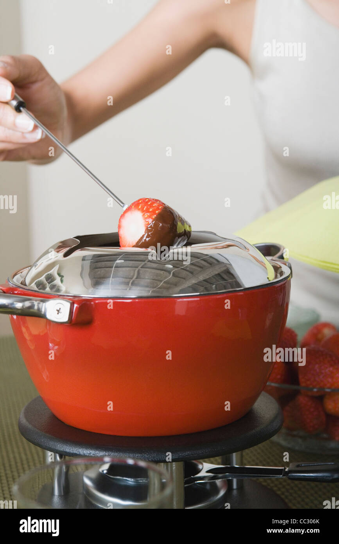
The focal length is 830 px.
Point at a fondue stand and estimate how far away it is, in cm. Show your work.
Location: (164, 451)
Edge pixels: (20, 432), (286, 503)
Span in the image = sqrt((286 - 20)^2 + (503 - 432)^2) = 275 px
Actual span ≈ 18.2 cm
Distance = focal length * actual span / span in the image = 830 * 18.2 / 275 = 54.9 cm
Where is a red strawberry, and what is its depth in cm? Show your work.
Location: (152, 225)
Edge pixels: (119, 223), (191, 228)
Span in the image = sqrt((191 - 119)^2 + (228 - 223)^2) = 72 px
Actual span ≈ 5.1 cm
Distance = focal length * actual span / span in the image = 830 * 5.1 / 72 = 58.8 cm
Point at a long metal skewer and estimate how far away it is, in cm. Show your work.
Location: (22, 108)
Edge pixels: (12, 98), (125, 208)
Span in the image = sqrt((125 - 12)^2 + (208 - 98)^2) = 158 px
Actual span ≈ 13.3 cm
Distance = focal length * actual span / span in the image = 830 * 13.3 / 158 = 69.9 cm
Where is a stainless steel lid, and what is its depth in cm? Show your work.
Location: (153, 268)
Edge pixels: (9, 281), (288, 266)
Span in the image = sqrt((288 - 9)^2 + (281 - 266)^2) = 279 px
Actual span ≈ 18.4 cm
Distance = focal length * actual span / span in the image = 830 * 18.4 / 279 = 54.7 cm
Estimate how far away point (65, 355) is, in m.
0.530
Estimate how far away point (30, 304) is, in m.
0.510
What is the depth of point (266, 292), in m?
0.542
